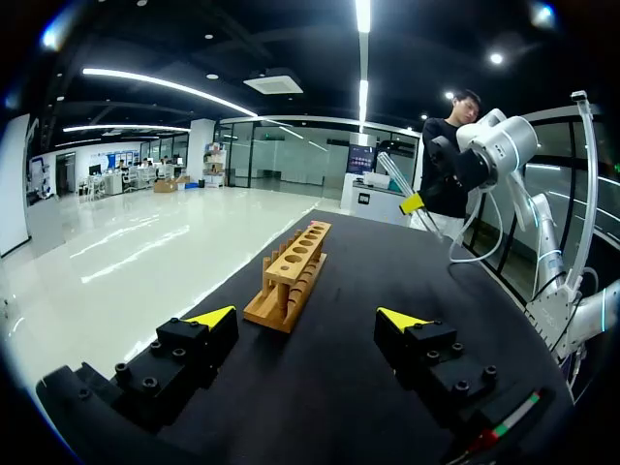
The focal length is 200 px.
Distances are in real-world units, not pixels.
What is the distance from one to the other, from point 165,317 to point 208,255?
3.636 ft

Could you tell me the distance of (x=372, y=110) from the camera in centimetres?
413.8

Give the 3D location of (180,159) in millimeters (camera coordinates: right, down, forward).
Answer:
(-4537, -2611, 5471)

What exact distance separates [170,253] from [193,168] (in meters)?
4.921

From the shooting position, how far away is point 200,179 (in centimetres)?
572.2

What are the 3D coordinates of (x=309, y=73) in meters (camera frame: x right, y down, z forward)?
(-0.094, -2.973, 2.841)

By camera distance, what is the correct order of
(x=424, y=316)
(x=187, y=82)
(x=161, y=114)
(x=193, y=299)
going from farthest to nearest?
(x=161, y=114)
(x=187, y=82)
(x=193, y=299)
(x=424, y=316)

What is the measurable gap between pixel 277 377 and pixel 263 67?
4.106m

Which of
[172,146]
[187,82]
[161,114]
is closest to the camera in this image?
[187,82]

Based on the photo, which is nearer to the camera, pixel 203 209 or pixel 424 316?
pixel 424 316

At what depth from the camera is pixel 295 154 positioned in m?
5.759

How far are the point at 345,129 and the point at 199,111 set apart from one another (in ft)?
14.582

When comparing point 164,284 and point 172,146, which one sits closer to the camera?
point 164,284

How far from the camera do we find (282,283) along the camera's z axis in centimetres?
23.2

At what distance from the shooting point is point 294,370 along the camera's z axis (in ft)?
0.610

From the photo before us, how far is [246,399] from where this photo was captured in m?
0.140

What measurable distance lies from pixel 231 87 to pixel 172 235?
11.126 feet

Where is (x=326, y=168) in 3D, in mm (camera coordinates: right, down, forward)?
(361, -2016, 5787)

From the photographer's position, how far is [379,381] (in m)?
0.175

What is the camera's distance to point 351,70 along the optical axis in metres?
2.559

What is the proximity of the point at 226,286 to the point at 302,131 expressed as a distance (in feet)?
20.297

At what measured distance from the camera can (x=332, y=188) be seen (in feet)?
19.349

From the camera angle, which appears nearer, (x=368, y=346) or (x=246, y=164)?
(x=368, y=346)
